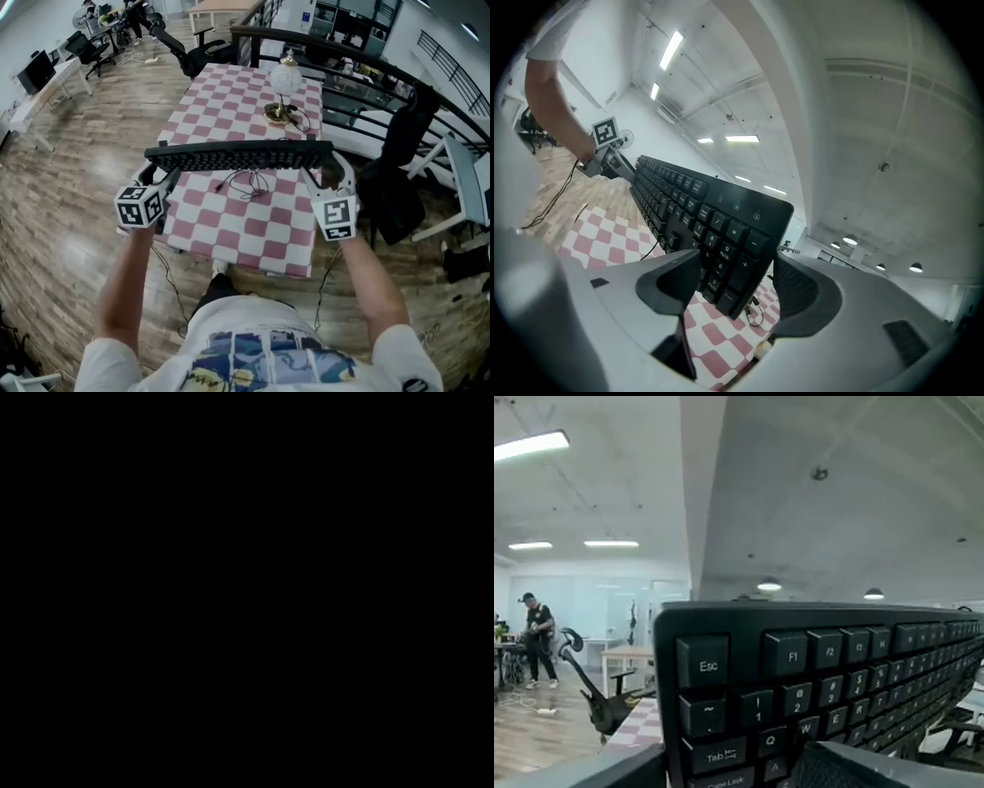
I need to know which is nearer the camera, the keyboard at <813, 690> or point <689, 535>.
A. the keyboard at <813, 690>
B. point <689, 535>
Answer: A
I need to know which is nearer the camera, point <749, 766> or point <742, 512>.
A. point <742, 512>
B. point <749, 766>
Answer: B
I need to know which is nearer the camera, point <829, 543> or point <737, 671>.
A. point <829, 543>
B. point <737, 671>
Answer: B
